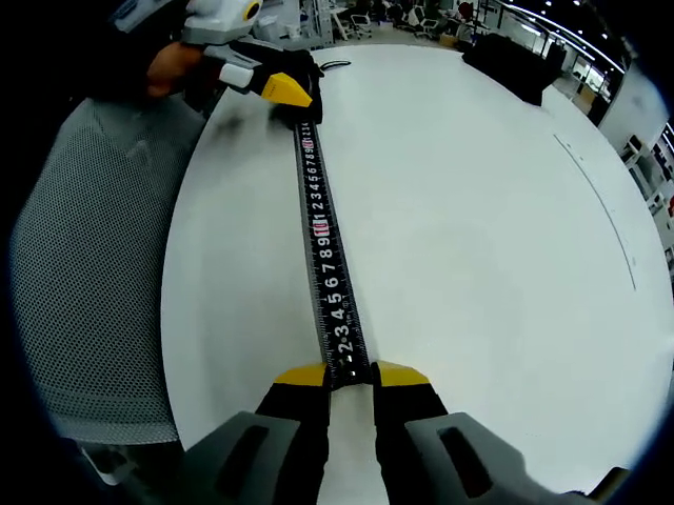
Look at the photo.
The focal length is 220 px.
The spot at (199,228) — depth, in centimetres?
approximately 18 centimetres
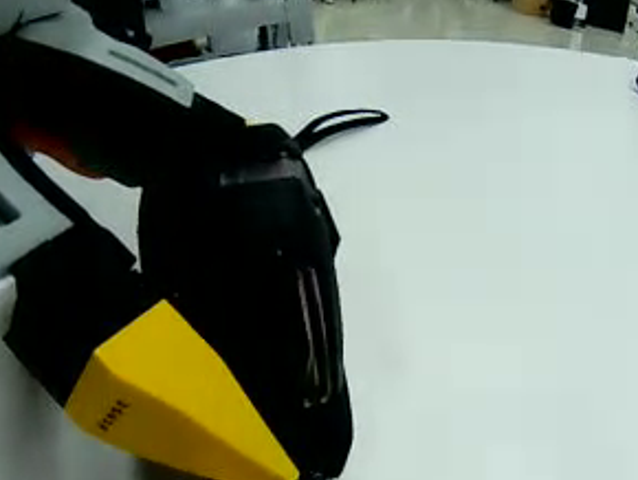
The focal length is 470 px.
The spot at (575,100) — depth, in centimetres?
approximately 36 centimetres
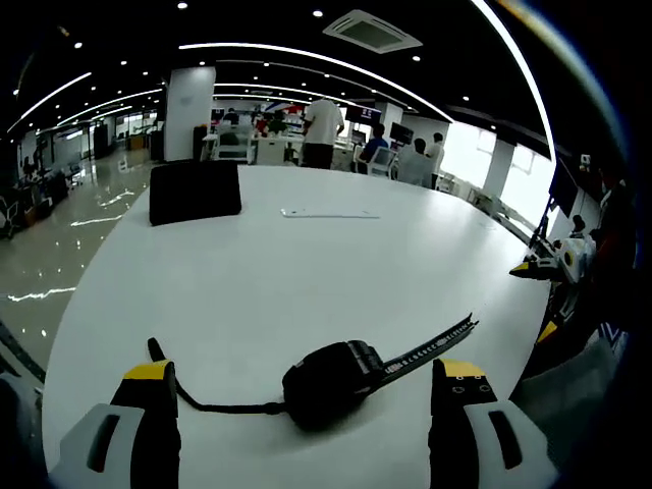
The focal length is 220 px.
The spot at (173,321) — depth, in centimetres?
approximately 22 centimetres
